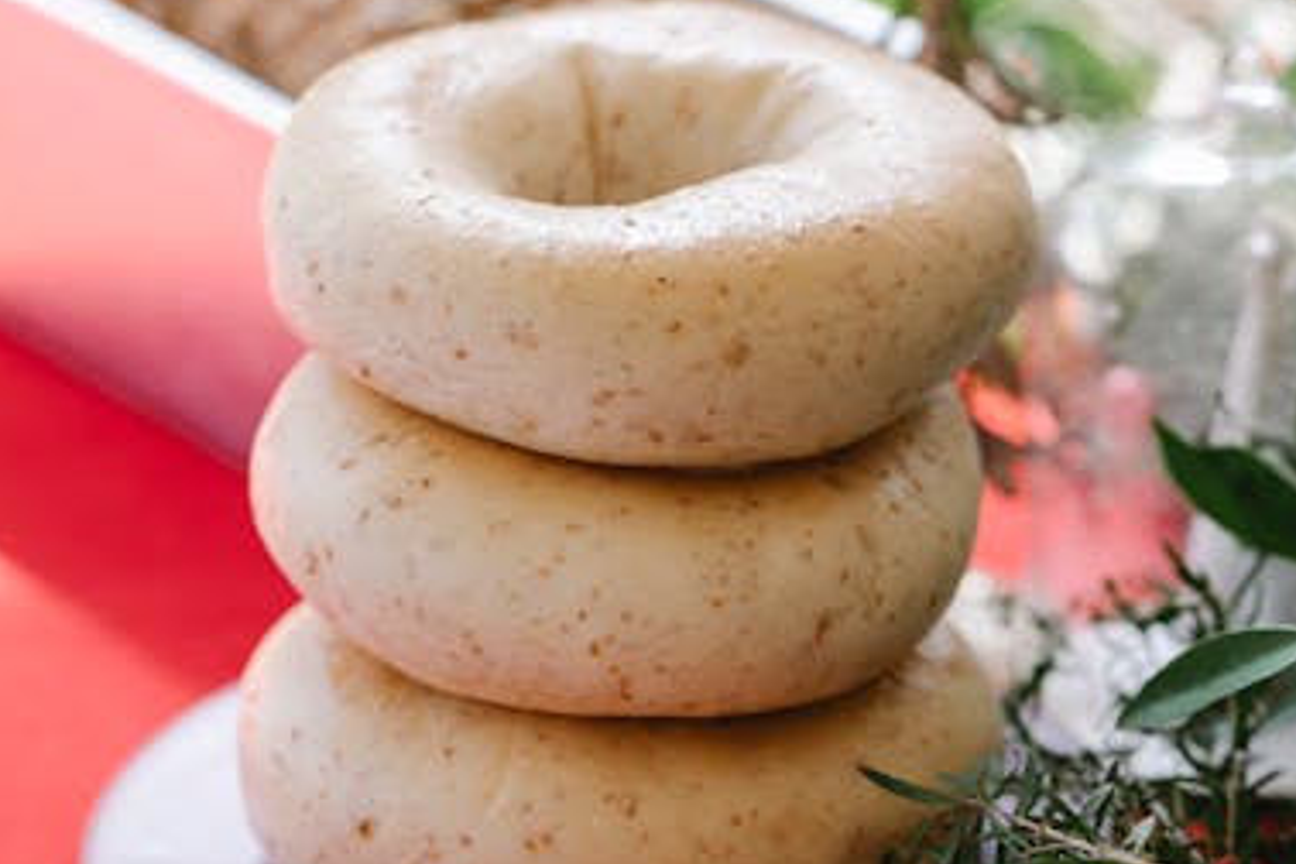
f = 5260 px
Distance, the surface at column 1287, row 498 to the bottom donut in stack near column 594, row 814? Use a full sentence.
The segment joining the surface at column 1287, row 498 and the bottom donut in stack near column 594, row 814 has a length of 12.4 cm.

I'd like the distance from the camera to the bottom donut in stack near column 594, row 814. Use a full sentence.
Relative to the camera, the bottom donut in stack near column 594, row 814 sits at a depth of 72.9 cm.

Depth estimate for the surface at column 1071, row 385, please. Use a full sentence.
From where the picture was taken, the surface at column 1071, row 385 is about 91.0 cm away.

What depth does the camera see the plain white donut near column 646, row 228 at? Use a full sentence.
The distance from the camera to the plain white donut near column 646, row 228 is 71.8 cm.

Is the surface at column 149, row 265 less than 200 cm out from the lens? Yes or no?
Yes

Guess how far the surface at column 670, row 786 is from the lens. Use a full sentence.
The distance between the camera and the surface at column 670, row 786 comes out to 73.4 cm.

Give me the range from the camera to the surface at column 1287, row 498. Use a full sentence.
Seen from the camera, the surface at column 1287, row 498 lies at a depth of 78.6 cm.

